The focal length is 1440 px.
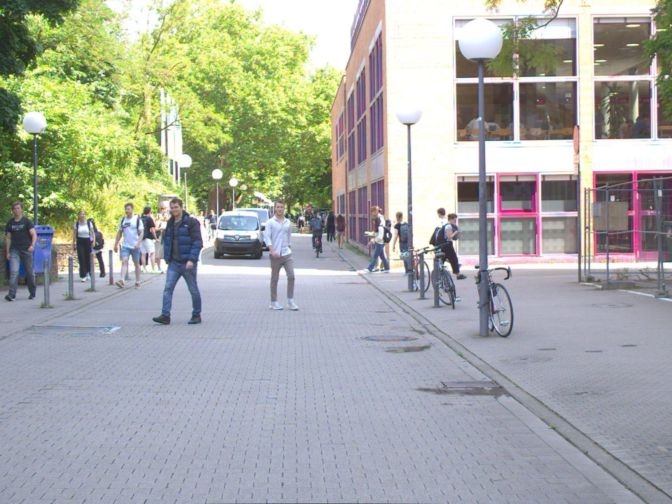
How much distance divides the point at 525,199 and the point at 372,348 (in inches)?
1047

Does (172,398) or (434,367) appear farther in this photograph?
(434,367)

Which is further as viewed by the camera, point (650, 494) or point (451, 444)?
point (451, 444)

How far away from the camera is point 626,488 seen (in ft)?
27.1

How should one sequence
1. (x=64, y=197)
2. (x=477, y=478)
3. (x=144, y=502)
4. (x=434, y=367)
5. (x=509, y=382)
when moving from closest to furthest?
(x=144, y=502), (x=477, y=478), (x=509, y=382), (x=434, y=367), (x=64, y=197)

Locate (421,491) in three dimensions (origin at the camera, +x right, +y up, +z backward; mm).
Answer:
(478, -1336, -8088)

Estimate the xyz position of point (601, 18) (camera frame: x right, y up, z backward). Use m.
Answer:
(7.88, 6.89, -42.82)

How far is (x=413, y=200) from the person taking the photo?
42.9 meters

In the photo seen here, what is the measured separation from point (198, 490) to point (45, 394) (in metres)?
4.90

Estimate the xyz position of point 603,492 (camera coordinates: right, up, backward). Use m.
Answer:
(1.51, -1.35, -8.17)

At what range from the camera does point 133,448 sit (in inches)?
381

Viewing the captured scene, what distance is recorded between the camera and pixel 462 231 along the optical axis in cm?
3493

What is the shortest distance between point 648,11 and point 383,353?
2890cm

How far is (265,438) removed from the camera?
1009 cm

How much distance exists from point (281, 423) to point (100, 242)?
2501cm

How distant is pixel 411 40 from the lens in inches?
1685

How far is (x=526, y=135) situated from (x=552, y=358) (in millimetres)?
28298

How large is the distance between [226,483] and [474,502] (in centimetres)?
147

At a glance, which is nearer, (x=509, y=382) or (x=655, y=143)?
(x=509, y=382)

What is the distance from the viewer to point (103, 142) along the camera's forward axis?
41668 mm

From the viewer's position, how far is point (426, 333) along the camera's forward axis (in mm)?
19401

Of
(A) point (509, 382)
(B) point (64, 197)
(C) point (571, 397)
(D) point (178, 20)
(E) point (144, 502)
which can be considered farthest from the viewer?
(D) point (178, 20)

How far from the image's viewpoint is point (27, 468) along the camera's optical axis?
28.8 feet
